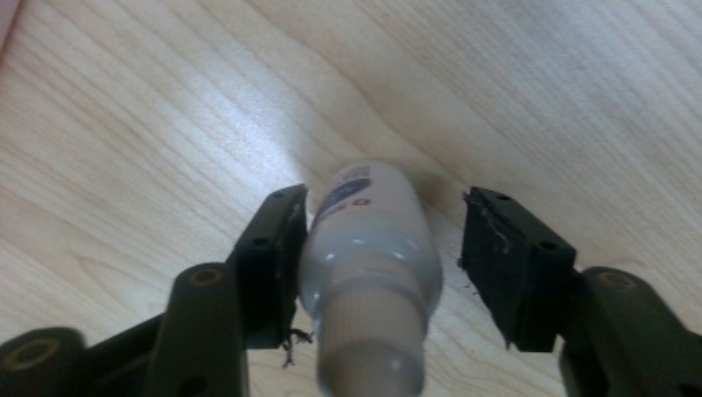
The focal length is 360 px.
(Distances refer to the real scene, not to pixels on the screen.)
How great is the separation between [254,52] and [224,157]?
0.04 m

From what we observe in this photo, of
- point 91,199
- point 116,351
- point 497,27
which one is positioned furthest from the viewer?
point 91,199

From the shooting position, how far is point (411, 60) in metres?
0.10

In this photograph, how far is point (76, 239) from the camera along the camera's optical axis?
0.13 m

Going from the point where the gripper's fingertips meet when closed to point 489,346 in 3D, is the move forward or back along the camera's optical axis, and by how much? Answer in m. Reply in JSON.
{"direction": "forward", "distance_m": 0.026}

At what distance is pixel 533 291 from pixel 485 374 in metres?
0.09

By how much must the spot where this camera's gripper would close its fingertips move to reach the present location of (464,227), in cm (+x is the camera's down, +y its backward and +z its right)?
(0.3, -0.6, 2.9)

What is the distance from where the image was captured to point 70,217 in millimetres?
129

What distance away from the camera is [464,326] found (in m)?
0.14

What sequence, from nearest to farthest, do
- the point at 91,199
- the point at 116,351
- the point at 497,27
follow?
the point at 116,351 → the point at 497,27 → the point at 91,199

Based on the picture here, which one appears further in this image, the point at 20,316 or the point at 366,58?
the point at 20,316

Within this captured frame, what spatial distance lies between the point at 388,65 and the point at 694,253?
121mm

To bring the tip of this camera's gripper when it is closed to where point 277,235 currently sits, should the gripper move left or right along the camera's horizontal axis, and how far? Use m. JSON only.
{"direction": "left", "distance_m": 0.024}

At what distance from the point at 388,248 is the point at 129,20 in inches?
4.03

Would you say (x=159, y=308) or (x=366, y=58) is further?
(x=159, y=308)

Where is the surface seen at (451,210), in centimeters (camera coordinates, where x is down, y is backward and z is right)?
(0.4, -12.0, 3.4)

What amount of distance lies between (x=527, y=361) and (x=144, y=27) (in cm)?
17.7

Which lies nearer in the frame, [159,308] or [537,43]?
[537,43]

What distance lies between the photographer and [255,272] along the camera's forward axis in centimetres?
7.1

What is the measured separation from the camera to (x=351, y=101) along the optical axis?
11.0cm

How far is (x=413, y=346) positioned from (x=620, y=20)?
106 millimetres

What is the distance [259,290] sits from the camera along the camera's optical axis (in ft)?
0.24

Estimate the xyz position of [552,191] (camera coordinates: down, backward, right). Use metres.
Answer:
(-0.002, -0.116, 0.065)

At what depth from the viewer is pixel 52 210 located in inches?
5.05

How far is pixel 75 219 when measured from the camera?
0.422 ft

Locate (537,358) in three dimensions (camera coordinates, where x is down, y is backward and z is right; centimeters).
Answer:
(6.2, -13.9, 7.3)

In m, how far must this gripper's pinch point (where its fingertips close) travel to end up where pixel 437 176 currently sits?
0.02
